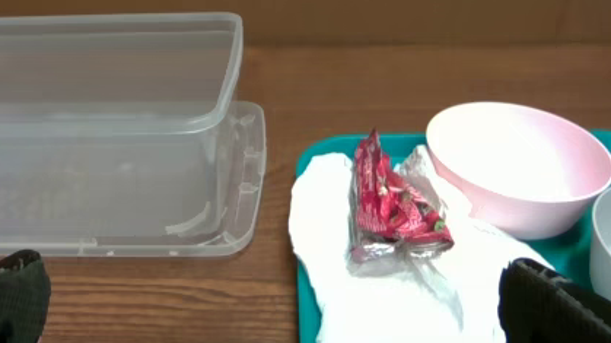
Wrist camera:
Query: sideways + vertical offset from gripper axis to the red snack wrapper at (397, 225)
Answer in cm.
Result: The in-plane displacement from the gripper axis to the red snack wrapper at (397, 225) amounts to 7.6 centimeters right and 12.5 centimeters down.
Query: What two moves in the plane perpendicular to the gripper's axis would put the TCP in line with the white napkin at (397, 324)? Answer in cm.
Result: The alignment correction needed for the white napkin at (397, 324) in the tool frame is 6.4 centimeters right and 14.1 centimeters down.
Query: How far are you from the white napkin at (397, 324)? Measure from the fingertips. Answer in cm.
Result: 18.7 centimeters from the fingertips.
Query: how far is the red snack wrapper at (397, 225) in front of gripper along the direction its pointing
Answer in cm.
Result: Roughly 16.6 centimeters ahead of the tips.
